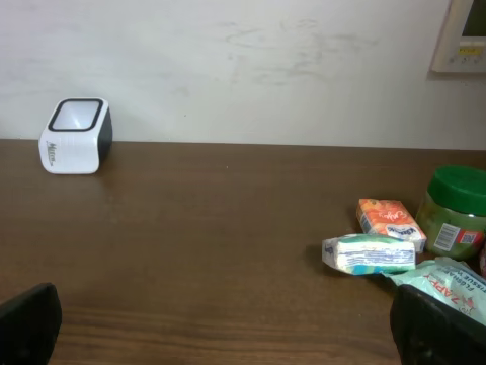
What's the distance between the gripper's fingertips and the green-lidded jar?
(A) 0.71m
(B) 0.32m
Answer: (B)
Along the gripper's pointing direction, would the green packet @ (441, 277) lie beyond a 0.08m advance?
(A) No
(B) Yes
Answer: (B)
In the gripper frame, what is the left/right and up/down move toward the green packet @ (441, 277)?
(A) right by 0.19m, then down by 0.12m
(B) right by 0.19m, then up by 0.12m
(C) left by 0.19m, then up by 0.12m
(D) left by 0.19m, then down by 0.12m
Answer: (A)
